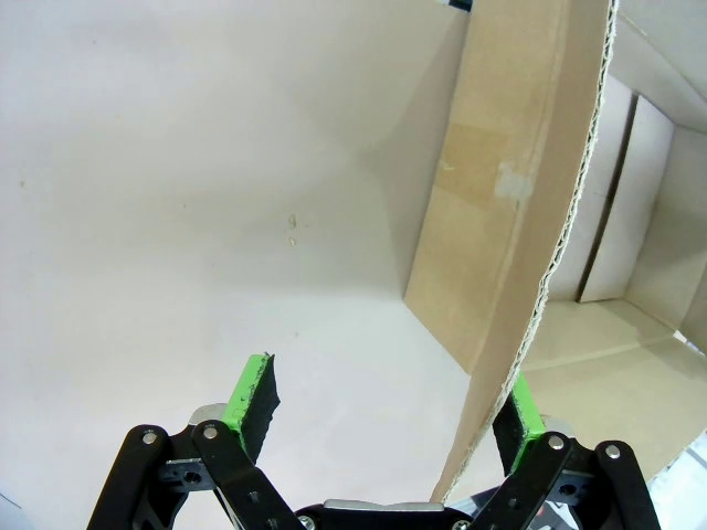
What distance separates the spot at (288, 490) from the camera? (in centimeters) That's 39.1 cm.
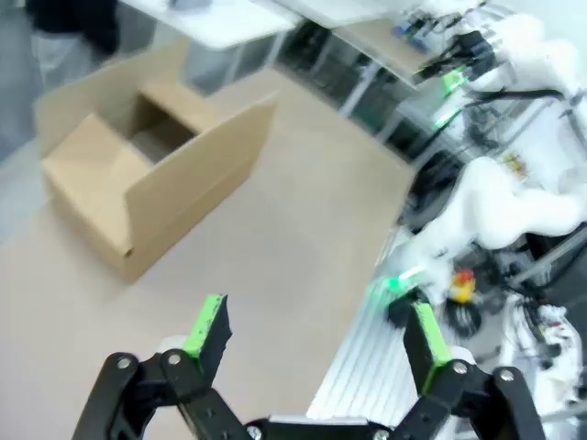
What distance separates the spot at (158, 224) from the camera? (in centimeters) That's 46.4 cm.
